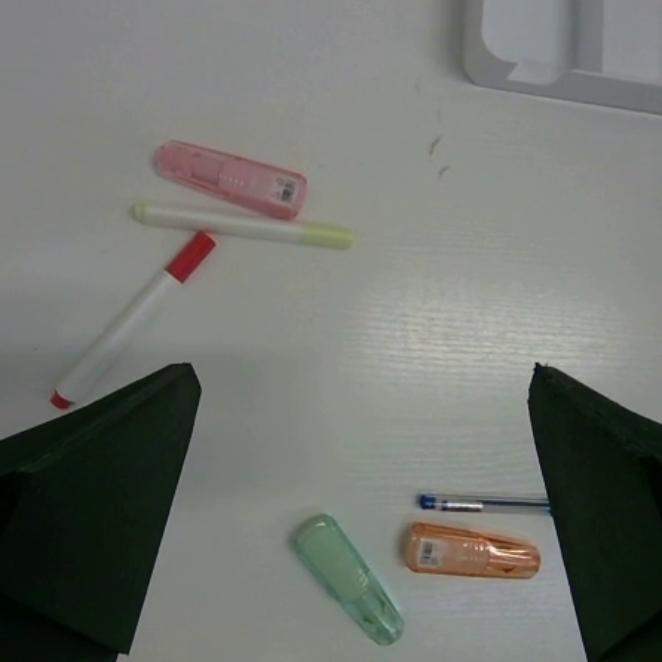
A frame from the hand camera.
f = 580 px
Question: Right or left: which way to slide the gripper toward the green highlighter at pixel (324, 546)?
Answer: left

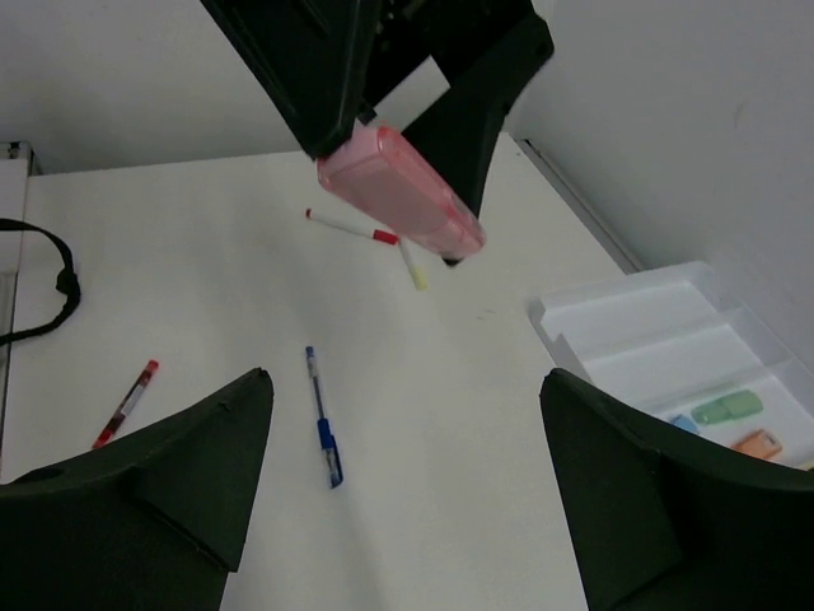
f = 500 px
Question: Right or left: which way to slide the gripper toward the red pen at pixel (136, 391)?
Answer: left

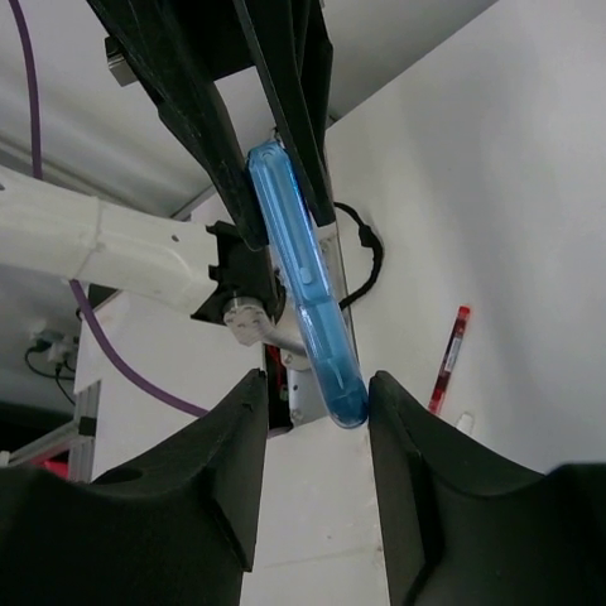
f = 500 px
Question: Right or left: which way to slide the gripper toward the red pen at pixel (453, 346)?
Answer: right

